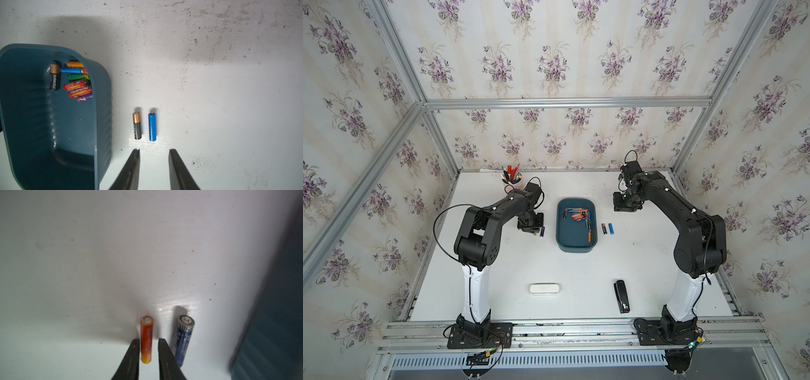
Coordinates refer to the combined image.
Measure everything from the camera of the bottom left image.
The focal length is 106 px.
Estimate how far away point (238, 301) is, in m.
0.10
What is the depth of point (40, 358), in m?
0.09
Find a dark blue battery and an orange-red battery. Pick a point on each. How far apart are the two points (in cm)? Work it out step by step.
Dark blue battery: pixel (183, 338), depth ~ 8.7 cm
Orange-red battery: pixel (146, 338), depth ~ 8.6 cm
Offset in the image plane ~ 3.0 cm
Depth offset = 8.7 - 8.6 = 0.1 cm
Total distance = sqrt(offset in the image plane**2 + depth offset**2) = sqrt(3.0**2 + 0.1**2) = 3.0 cm
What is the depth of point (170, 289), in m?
0.08
